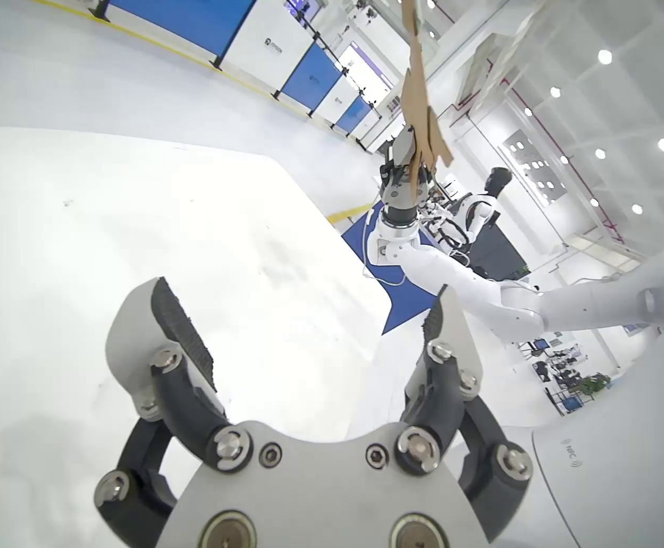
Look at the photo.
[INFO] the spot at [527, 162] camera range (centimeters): 598
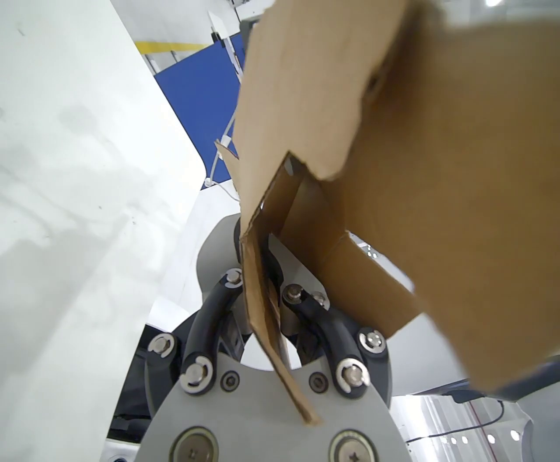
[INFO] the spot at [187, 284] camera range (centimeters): 144
